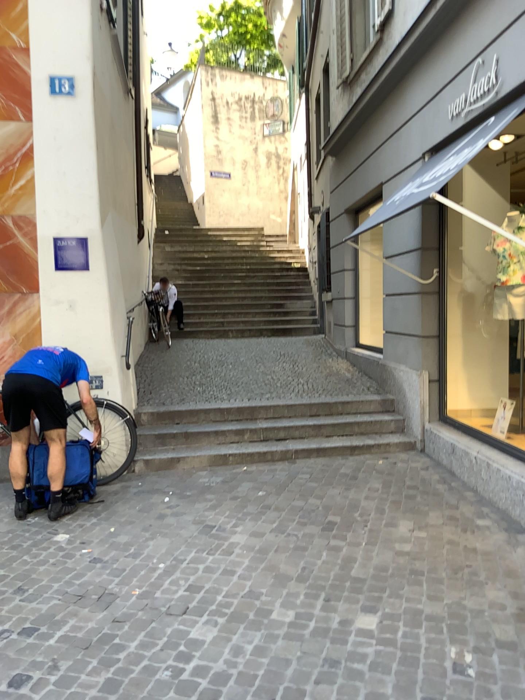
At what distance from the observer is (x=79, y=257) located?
16.1 feet

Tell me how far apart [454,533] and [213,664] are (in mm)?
1848

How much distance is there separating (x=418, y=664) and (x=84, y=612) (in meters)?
1.60

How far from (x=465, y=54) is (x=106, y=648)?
4.49m

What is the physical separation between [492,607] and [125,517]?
2.43 metres

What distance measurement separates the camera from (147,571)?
3.30 meters

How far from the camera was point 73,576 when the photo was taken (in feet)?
10.7

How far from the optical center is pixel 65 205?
16.0 ft

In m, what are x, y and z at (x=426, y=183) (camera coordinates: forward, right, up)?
(3.47, 0.97, 0.98)

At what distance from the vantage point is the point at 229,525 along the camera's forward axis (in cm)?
389

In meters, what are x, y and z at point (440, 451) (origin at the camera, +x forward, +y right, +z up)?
(4.87, 1.48, -0.86)

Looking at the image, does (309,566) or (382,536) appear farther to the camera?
(382,536)

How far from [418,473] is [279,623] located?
2377mm

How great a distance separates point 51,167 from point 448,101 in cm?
325

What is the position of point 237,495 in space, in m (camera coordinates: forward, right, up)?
(4.44, -0.20, -1.12)

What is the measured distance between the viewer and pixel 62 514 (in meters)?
4.15

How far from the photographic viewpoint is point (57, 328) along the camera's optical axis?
4.90m

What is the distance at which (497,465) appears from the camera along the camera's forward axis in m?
4.10

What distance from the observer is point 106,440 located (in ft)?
16.0
